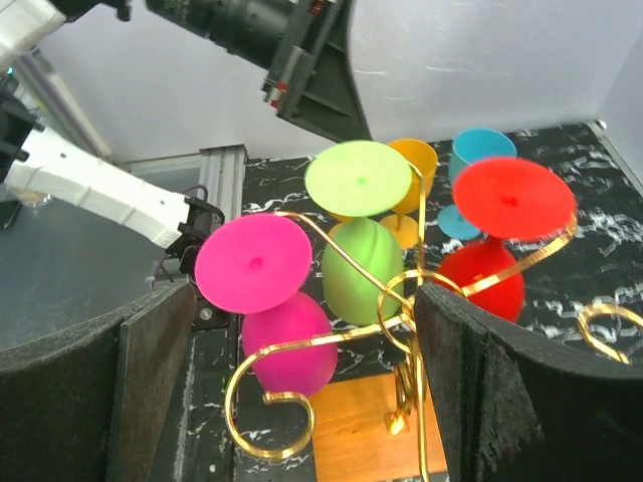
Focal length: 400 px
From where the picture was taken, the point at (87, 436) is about 81 millimetres away.
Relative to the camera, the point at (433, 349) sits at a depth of 128 millimetres.
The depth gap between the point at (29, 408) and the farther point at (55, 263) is 637 millimetres.
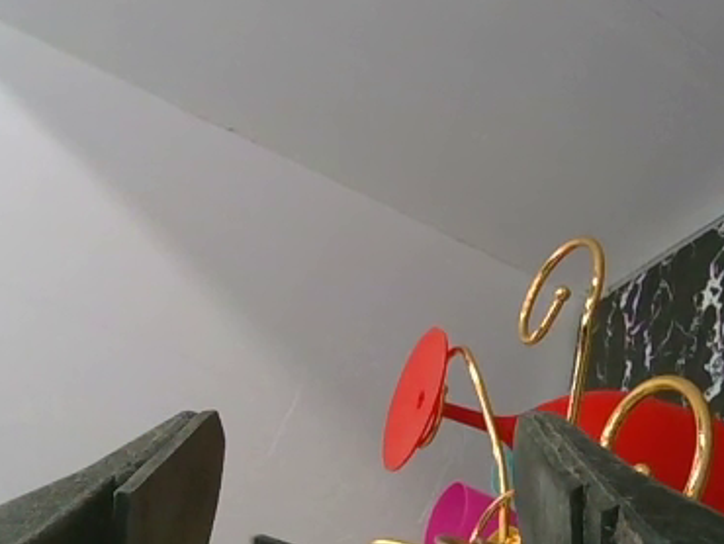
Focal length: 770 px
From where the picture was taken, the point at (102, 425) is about 780 millimetres away.
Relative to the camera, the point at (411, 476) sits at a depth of 864 millimetres.
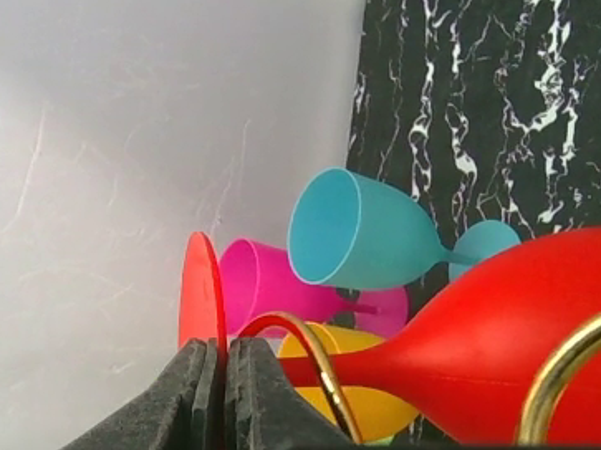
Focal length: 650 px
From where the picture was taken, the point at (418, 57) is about 667 millimetres away.
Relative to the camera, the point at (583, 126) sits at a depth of 492 millimetres.
